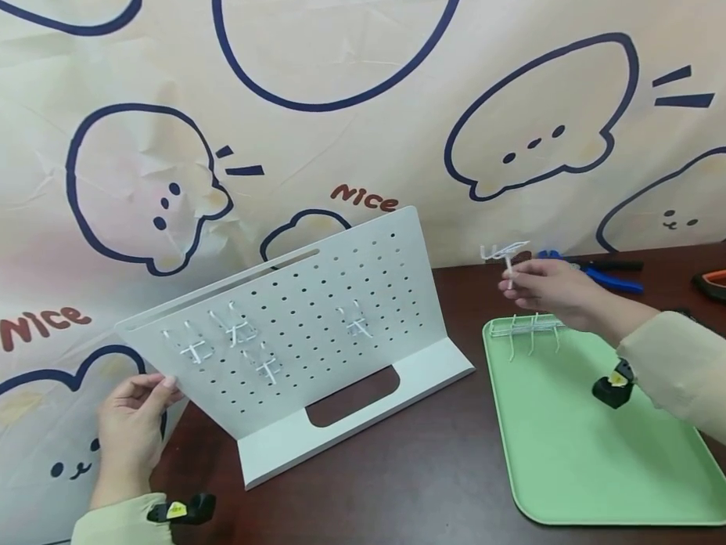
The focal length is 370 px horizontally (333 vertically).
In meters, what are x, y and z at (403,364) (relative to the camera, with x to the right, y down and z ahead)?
(0.063, 0.158, 0.576)

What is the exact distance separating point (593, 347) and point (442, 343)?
21.8 cm

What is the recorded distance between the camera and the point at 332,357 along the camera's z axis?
533 mm

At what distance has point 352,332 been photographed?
1.703 feet

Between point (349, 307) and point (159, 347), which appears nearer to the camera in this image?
point (159, 347)

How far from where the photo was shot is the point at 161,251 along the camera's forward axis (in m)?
0.572

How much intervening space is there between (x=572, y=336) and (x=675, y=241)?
313mm

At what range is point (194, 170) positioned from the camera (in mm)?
604

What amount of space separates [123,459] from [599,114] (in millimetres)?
746

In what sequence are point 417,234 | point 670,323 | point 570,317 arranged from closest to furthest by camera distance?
point 670,323 → point 570,317 → point 417,234

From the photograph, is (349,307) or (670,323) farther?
(349,307)

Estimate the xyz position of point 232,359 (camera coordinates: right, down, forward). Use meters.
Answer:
(-0.160, 0.120, 0.472)

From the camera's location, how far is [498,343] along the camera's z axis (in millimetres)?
562

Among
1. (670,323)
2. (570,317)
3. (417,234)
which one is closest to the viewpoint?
(670,323)

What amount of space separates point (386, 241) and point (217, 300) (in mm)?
209

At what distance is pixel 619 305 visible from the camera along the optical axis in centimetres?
35.1

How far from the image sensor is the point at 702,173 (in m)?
0.527

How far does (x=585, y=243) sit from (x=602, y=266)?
0.055 m

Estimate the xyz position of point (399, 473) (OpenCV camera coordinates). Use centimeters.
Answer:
(4.6, 27.8, 45.9)

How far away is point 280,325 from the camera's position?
0.473 meters

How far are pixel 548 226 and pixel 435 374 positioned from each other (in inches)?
14.12

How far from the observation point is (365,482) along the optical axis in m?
0.462
